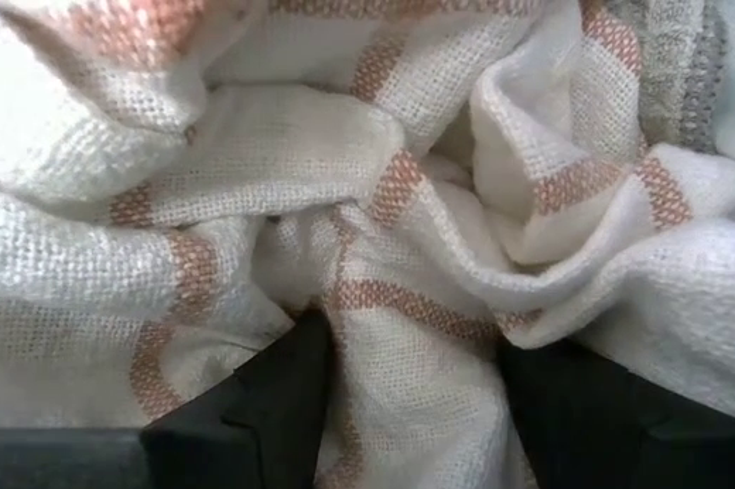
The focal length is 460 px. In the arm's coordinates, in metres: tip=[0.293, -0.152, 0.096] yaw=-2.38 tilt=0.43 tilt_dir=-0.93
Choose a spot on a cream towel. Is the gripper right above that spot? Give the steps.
Cream towel: at (380, 212)
Spot straight below the gripper: (412, 338)
Gap right in the image ≈ -0.011 m
Gap up in the image ≈ 0.025 m
Image right, in the arm's axes = (cos(yaw), sin(yaw)) = (cos(-2.38), sin(-2.38)) = (-0.724, -0.690)
Image up, in the arm's axes = (-sin(yaw), cos(yaw)) = (0.690, -0.724)
Move = gap right × image right + gap up × image up = -0.011 × (-0.724, -0.690) + 0.025 × (0.690, -0.724) = (0.025, -0.011) m
Target = tip + move = (0.293, -0.152) + (0.025, -0.011) = (0.318, -0.163) m
Length of the move = √(0.025² + (-0.011)²) = 0.027 m
Lined up (within 0.02 m)? 0.027 ≥ 0.02, so no
